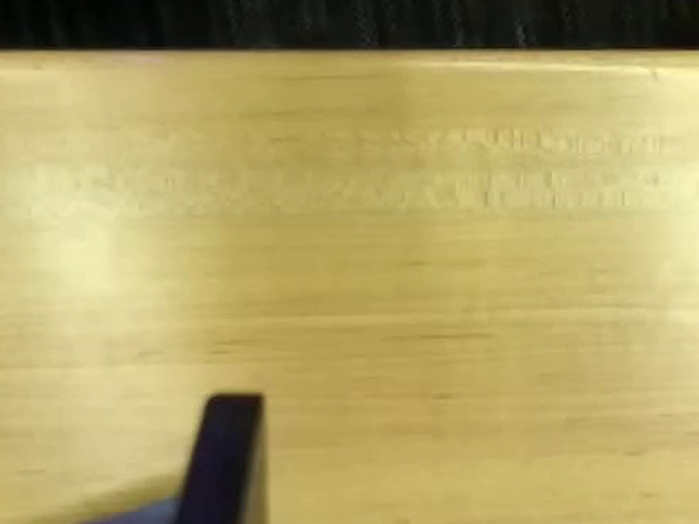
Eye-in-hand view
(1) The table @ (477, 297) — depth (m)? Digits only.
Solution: 0.41
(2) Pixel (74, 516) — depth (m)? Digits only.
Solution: 0.40
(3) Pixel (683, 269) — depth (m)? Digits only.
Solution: 0.42
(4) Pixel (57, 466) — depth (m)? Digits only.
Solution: 0.40
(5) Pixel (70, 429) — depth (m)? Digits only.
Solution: 0.40
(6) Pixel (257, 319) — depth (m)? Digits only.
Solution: 0.41
